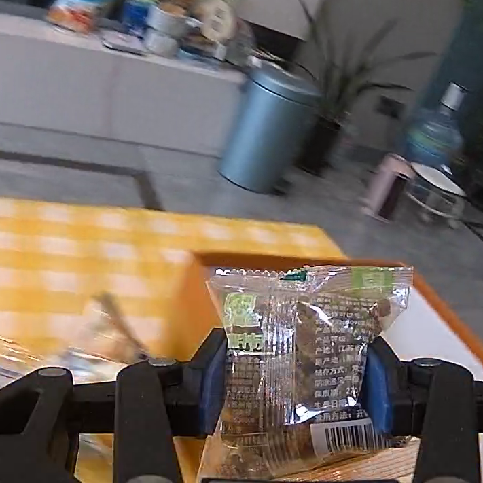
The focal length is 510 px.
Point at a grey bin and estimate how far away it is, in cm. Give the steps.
Position in the image: (280, 105)
Edges: (242, 187), (291, 74)
Span in the image = √((291 − 242)² + (187 − 74)²) = 123 px
Actual span ≈ 39.9 cm
Distance from the camera = focal length × actual span ÷ span in the image = 510 × 39.9 ÷ 123 = 165.4 cm
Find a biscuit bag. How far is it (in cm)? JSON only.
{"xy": [302, 329], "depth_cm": 12.6}
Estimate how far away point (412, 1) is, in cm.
201.2
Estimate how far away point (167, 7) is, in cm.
152.2
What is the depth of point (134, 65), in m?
1.465
